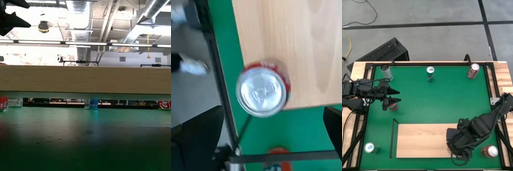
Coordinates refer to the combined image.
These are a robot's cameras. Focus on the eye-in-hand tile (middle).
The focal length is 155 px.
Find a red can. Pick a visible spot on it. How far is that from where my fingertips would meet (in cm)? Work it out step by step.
Where the fingertips would meet: at (273, 112), depth ≈ 10.9 cm
Red can: at (263, 92), depth ≈ 16.9 cm
Forward = object depth - fingertip depth = 16.9 - 10.9 = 6.0 cm
Right of the fingertips ≈ -0.6 cm
Down from the fingertips ≈ -1.2 cm
Total distance = √(forward² + right² + down²) = √(6.0² + (-0.6)² + (-1.2)²) = 6.1 cm
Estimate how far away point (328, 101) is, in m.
0.279
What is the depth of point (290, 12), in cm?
25.4
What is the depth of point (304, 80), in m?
0.276
